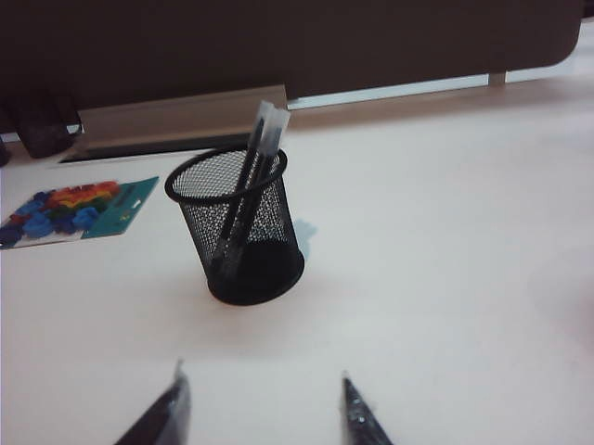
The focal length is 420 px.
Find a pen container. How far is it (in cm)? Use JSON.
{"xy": [251, 255], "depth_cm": 31.2}
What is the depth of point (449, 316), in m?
0.286
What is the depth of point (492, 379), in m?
0.243
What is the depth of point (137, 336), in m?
0.321
